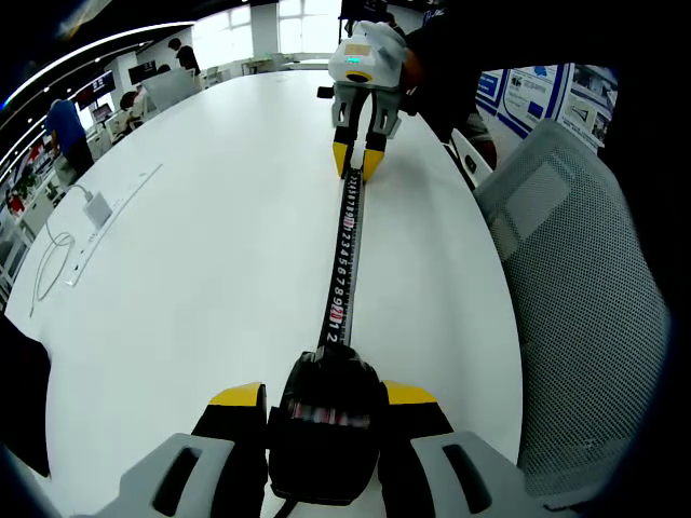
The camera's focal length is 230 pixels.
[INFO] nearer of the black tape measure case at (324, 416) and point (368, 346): black tape measure case at (324, 416)
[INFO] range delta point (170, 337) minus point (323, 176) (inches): -5.1
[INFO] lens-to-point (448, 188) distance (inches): 11.9
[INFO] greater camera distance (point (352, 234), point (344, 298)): point (352, 234)
